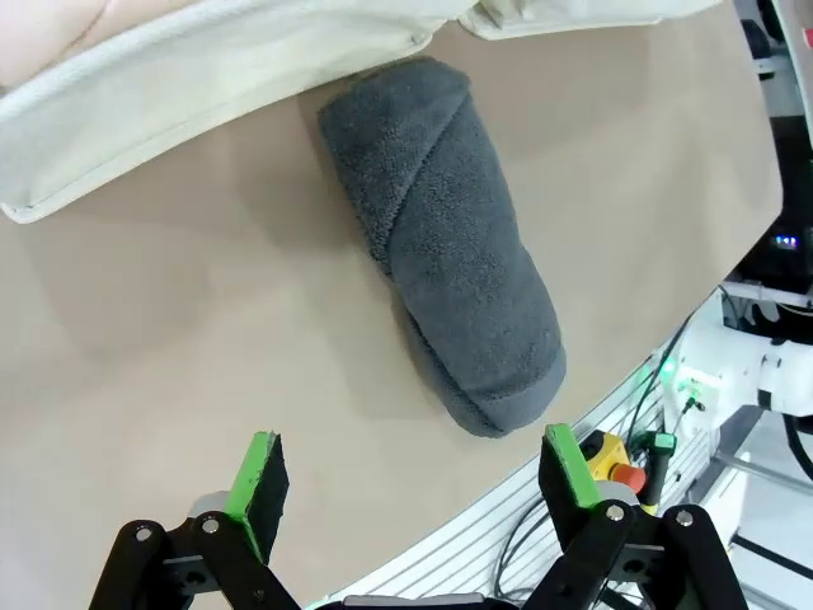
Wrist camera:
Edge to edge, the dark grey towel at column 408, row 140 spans 7 cm.
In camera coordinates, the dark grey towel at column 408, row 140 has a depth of 20 cm.
